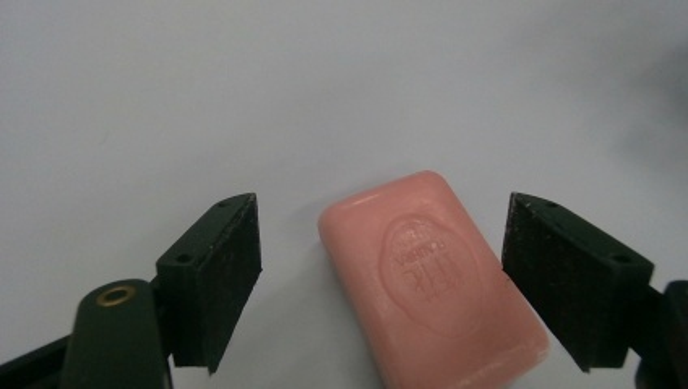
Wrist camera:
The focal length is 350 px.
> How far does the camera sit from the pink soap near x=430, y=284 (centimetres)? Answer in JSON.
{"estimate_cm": 11.3}
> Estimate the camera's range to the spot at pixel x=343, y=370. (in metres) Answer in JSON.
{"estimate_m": 0.127}
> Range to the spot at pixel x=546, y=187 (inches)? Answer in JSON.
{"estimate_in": 6.5}
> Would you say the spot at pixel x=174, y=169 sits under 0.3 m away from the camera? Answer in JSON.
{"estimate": true}
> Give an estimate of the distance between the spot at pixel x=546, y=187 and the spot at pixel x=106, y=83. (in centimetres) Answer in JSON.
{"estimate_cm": 23.4}
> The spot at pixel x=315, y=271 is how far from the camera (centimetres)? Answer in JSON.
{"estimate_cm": 14.4}
